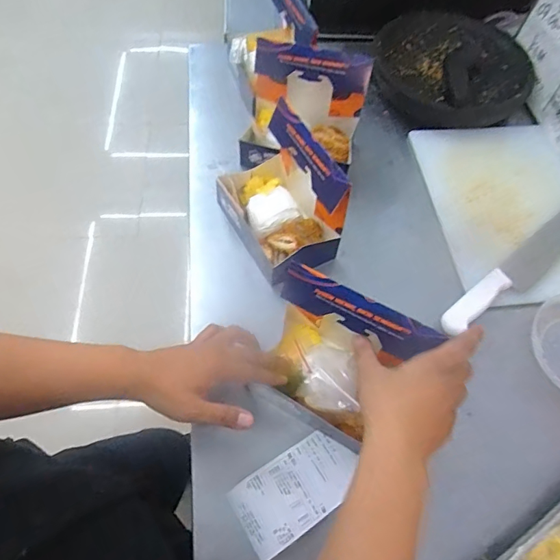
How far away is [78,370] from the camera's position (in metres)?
0.435

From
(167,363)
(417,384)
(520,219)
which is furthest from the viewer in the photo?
(520,219)

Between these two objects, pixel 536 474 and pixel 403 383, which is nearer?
pixel 403 383

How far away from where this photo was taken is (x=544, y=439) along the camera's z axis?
0.643 metres

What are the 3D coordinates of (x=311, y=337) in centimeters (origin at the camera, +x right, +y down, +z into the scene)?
(4.0, 7.4, 59.0)

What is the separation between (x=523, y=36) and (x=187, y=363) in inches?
34.47

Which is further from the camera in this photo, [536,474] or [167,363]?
[536,474]

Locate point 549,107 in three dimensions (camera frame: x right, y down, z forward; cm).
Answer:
(48.3, -31.0, 81.9)

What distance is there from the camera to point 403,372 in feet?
1.399

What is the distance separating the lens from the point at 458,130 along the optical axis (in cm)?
80.4

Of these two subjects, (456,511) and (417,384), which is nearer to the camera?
(417,384)

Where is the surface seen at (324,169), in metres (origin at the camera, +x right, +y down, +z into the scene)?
(0.056, -0.137, 0.568)

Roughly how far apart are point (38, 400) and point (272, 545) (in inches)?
10.87

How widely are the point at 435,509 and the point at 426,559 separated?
0.215 ft

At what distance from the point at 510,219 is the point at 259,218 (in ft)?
1.287

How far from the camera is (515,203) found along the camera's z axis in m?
0.733

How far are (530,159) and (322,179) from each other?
0.442m

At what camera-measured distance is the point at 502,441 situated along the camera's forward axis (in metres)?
0.670

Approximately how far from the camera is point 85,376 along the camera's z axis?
17.26 inches

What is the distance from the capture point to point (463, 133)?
804 mm

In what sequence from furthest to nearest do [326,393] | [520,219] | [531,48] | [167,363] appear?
[531,48] > [520,219] > [326,393] > [167,363]

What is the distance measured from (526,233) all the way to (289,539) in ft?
1.796

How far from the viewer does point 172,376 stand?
0.464 metres
